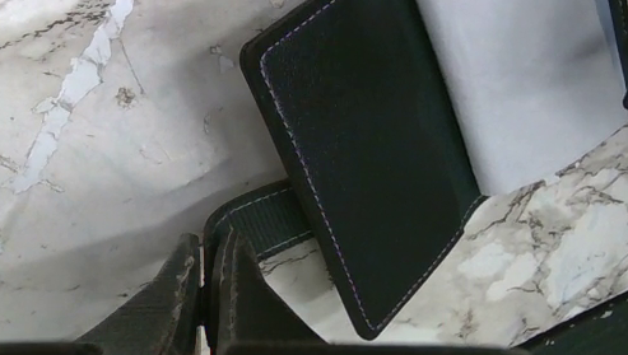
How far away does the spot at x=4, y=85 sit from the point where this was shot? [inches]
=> About 5 in.
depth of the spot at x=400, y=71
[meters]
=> About 0.17 m.
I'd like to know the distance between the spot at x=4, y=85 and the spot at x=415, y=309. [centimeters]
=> About 16 cm.
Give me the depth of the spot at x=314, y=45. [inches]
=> About 6 in.
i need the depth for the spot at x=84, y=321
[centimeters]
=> About 16 cm.
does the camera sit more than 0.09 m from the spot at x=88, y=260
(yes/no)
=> Yes.
